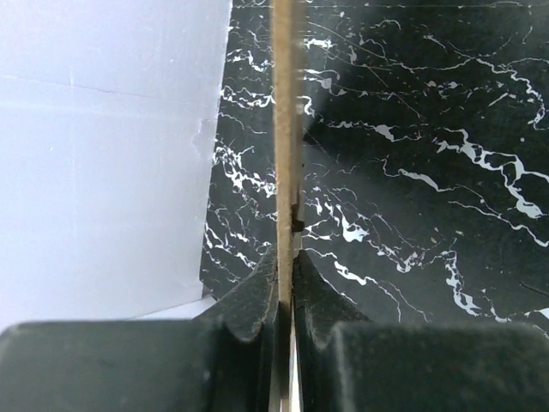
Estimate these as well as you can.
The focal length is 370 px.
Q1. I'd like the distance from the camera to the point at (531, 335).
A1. around 3.1 cm

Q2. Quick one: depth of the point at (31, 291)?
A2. around 59.4 cm

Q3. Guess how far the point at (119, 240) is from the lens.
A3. around 65.2 cm

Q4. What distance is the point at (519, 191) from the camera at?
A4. around 30.0 cm

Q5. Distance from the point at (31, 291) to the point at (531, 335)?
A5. around 70.2 cm

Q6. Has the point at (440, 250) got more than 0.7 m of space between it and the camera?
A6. nope

